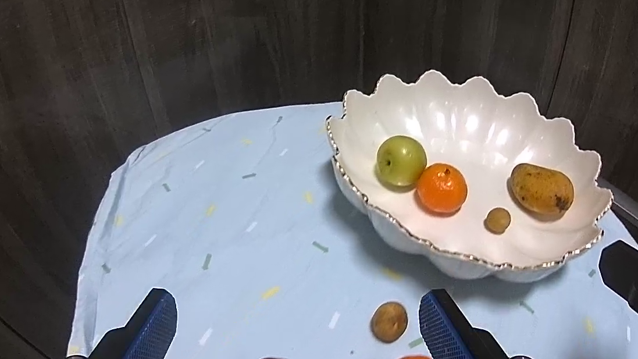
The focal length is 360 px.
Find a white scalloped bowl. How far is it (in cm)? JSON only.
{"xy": [481, 131], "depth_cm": 38.4}
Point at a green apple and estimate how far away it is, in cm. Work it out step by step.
Pixel: (400, 157)
Edge pixels: (401, 135), (401, 187)
Size in pixels = 187 - 135 = 52 px
Real size ≈ 4.8 cm
Distance = focal length × real size / size in pixels = 360 × 4.8 / 52 = 33.2 cm
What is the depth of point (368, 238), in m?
0.309
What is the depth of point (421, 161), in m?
0.320
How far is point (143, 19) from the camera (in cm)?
38.6
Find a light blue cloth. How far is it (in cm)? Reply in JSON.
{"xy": [232, 214], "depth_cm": 33.6}
